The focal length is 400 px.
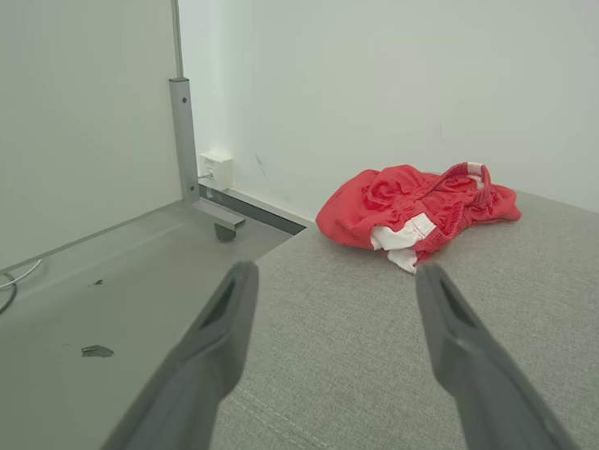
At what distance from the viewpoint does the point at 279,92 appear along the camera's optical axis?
0.953m

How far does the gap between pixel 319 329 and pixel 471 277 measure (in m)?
0.144

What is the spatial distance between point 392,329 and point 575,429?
0.422 feet

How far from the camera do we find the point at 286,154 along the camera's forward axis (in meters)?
0.997

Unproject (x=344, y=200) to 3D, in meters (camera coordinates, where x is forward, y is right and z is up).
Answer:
(0.383, 0.045, 0.023)

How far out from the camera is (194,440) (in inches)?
2.70

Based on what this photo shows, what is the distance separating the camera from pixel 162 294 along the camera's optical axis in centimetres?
83.9

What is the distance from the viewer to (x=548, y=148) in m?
0.666

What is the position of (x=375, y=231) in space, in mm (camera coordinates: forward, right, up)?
(335, 67, -6)

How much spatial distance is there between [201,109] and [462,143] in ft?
2.106

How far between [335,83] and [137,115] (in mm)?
432

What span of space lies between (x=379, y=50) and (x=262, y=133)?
35.5 centimetres

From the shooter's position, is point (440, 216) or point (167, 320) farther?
point (167, 320)

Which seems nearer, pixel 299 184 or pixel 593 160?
pixel 593 160

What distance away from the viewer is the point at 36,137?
0.746 m

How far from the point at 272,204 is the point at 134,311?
44.8cm

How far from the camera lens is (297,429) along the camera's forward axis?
0.231 meters

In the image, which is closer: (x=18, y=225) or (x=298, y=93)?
(x=18, y=225)

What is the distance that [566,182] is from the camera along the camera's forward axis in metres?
0.662

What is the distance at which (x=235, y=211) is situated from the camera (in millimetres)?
1122

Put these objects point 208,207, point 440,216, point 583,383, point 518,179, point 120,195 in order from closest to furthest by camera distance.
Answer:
point 583,383 → point 440,216 → point 518,179 → point 120,195 → point 208,207

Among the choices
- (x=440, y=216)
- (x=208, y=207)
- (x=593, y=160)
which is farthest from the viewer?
(x=208, y=207)

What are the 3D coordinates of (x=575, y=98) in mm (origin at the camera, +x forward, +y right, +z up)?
(626, 452, 208)
